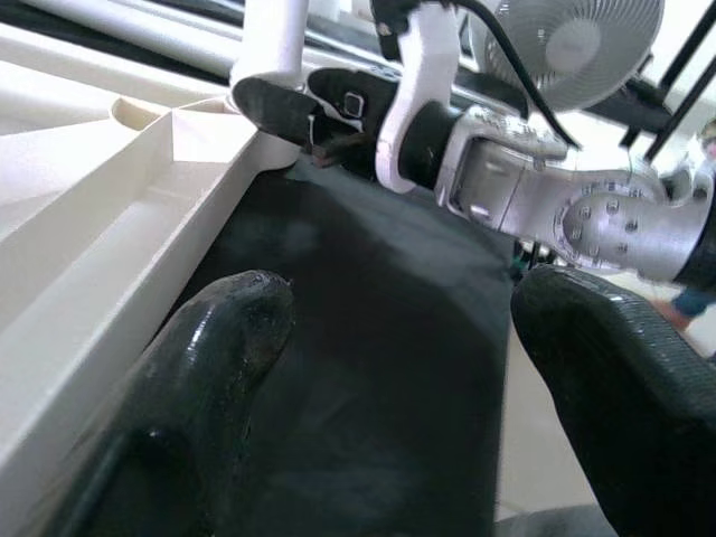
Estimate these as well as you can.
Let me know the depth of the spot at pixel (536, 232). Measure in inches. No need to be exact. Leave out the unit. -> 9
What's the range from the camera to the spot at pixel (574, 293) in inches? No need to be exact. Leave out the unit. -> 3
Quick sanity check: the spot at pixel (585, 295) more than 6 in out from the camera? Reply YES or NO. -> NO
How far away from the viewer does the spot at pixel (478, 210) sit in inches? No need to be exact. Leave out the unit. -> 9
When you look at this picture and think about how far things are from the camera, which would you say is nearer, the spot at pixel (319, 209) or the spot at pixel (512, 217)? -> spot at pixel (512, 217)
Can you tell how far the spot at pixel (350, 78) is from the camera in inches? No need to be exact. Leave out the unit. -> 9
